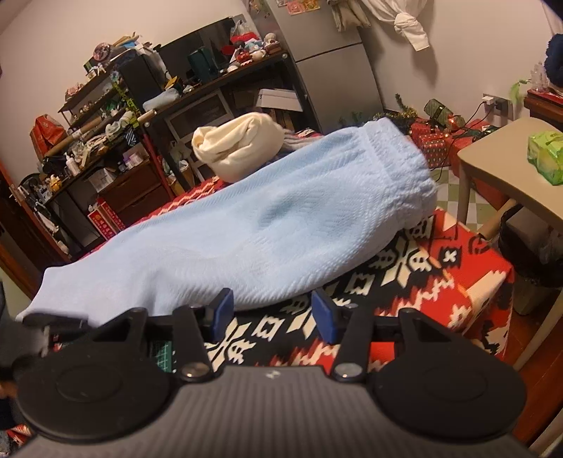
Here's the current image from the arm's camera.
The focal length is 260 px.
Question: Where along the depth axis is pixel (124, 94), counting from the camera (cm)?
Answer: 146 centimetres

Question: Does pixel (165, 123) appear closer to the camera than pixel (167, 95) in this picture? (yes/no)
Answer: no

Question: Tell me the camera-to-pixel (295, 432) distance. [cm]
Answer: 4 centimetres

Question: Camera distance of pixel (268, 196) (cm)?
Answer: 34 centimetres

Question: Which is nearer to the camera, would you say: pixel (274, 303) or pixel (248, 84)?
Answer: pixel (274, 303)

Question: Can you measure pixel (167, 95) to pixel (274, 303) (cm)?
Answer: 155 centimetres

